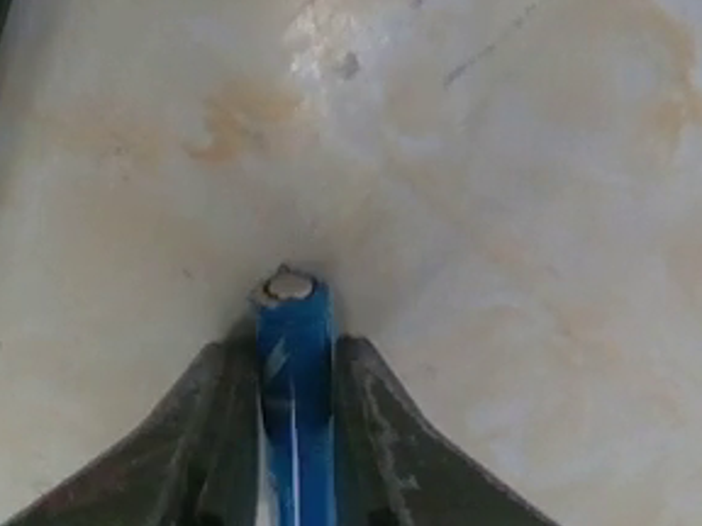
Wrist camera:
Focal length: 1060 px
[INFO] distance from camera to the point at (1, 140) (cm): 13.0
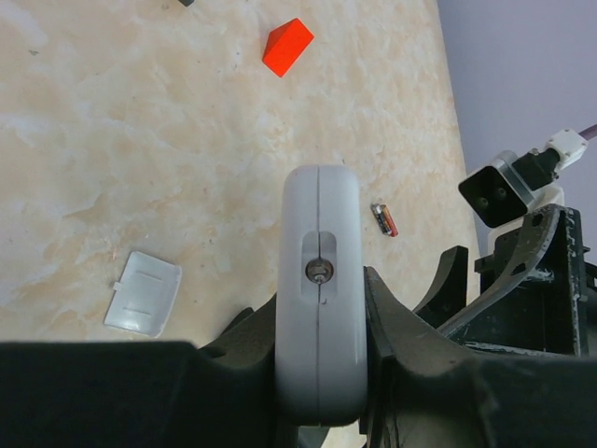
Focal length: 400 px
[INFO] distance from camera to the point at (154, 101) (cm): 28.8
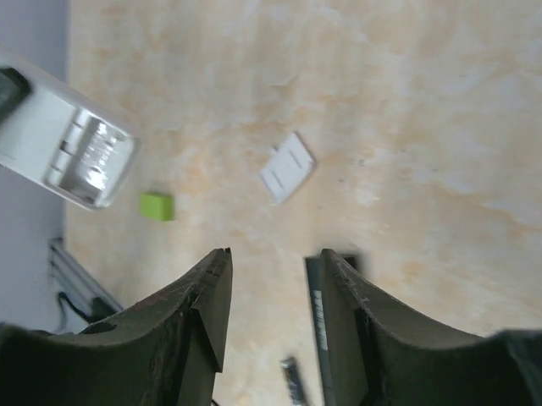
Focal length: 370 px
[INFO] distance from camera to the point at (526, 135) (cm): 17.0
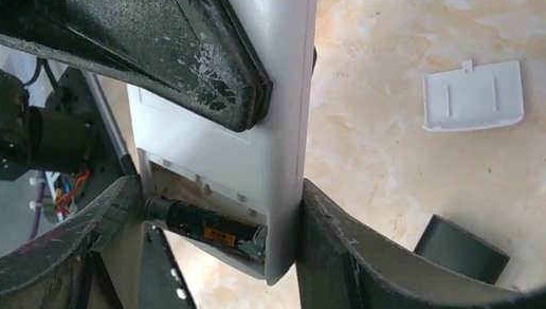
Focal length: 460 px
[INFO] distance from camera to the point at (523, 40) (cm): 24.7
